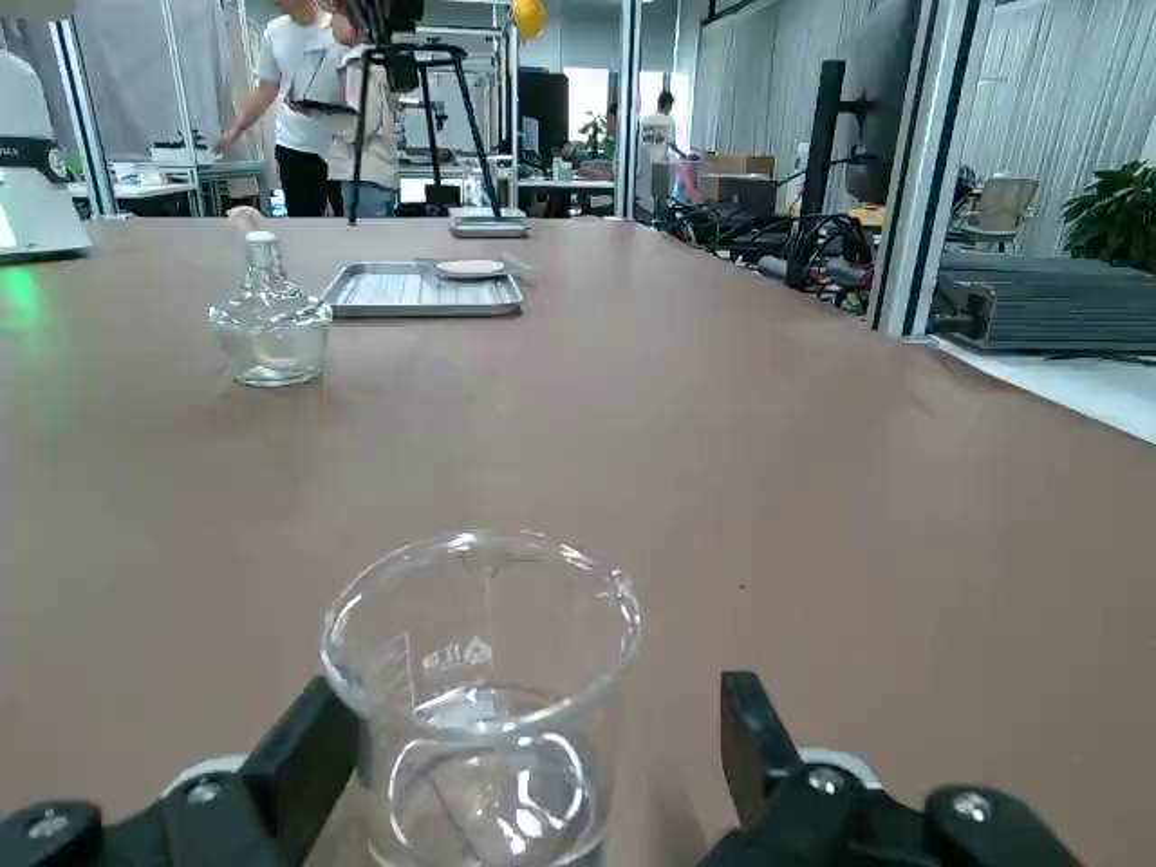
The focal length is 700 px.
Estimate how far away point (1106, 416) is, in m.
0.485
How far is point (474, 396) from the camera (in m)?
0.467
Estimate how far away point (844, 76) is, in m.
1.275
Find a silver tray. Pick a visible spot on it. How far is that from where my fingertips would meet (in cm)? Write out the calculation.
Where the fingertips would meet: pixel (542, 681), depth ≈ 15.6 cm
Silver tray: pixel (367, 288), depth ≈ 77.1 cm
Forward = object depth − fingertip depth = 77.1 − 15.6 = 61.5 cm
Right of the fingertips ≈ -22.7 cm
Down from the fingertips ≈ -21.9 cm
Straight-line distance = √(forward² + right² + down²) = √(61.5² + (-22.7)² + (-21.9)²) = 69.1 cm
